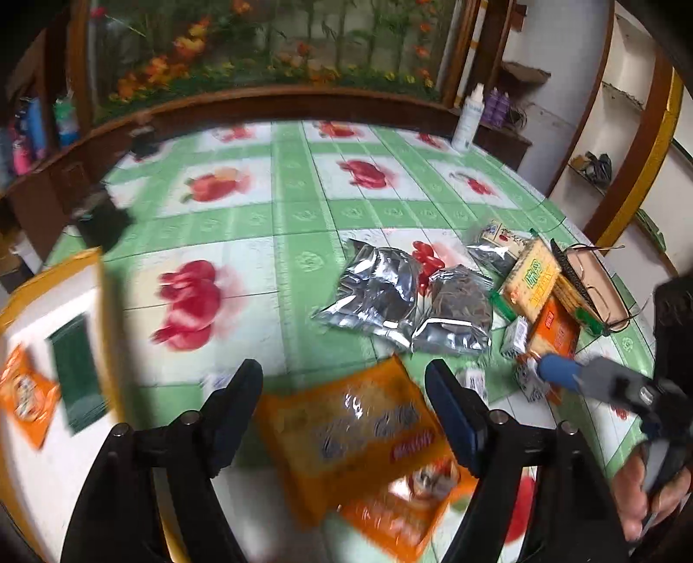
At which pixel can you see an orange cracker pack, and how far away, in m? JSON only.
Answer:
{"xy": [557, 334], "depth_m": 0.188}

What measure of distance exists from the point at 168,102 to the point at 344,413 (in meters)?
1.275

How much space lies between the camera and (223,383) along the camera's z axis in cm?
14.0

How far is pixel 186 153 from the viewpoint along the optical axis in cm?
35.4

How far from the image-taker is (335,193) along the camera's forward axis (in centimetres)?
30.3

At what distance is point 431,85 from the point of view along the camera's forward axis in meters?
0.998

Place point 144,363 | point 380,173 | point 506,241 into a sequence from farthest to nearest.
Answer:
point 380,173 > point 506,241 > point 144,363

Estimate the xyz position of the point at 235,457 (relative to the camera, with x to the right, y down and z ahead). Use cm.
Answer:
(-6.4, 9.7, 12.5)

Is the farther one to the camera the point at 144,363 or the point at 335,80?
the point at 335,80

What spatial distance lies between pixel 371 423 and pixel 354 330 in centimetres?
7.5

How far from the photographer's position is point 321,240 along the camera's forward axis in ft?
0.808

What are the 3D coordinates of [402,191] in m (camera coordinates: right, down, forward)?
(0.077, -0.133, 0.331)

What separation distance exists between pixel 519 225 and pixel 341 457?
0.396 meters

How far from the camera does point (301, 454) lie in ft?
0.380

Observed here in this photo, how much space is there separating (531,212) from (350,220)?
0.348 m

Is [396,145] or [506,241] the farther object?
[396,145]

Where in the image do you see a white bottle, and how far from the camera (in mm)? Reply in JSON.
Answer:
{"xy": [467, 117], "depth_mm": 445}

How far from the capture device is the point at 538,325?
19.3cm

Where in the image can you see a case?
[594, 281]

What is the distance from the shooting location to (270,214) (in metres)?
0.264

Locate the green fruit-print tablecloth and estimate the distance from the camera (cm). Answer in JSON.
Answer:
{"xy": [294, 194], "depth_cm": 29.1}
